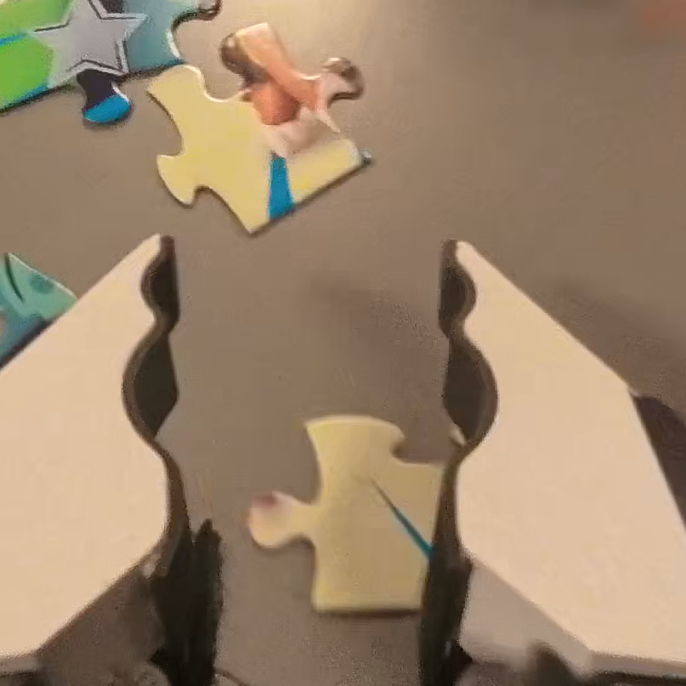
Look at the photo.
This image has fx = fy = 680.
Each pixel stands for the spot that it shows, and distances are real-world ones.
the spot at pixel (206, 360)–the spot at pixel (190, 626) distance = 0.065 m.
Distance (the spot at pixel (647, 97), the spot at pixel (63, 457)) = 0.196 m.
camera-to-spot at pixel (63, 457) distance = 0.082 m.
